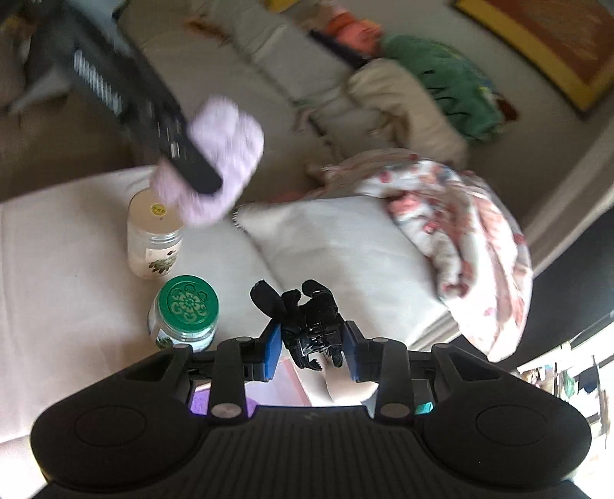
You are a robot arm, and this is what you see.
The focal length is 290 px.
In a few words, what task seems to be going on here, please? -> Picking up items from a sofa
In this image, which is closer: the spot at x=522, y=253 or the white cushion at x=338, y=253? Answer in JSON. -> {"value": "white cushion at x=338, y=253"}
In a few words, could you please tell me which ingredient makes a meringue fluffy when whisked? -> Egg whites
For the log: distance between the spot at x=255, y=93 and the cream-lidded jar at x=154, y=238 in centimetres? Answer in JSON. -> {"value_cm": 91.4}
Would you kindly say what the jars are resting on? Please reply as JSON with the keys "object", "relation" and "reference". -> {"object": "jars", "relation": "on", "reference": "sofa seat"}
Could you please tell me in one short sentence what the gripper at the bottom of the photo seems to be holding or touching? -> It seems to be holding a crumpled black object between its blue fingertips.
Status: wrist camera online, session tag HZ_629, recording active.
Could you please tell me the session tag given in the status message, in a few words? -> HZ_629
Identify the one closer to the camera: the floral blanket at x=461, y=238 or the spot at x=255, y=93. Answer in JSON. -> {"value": "floral blanket at x=461, y=238"}
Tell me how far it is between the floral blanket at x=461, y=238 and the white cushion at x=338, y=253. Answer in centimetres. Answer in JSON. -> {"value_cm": 22.2}
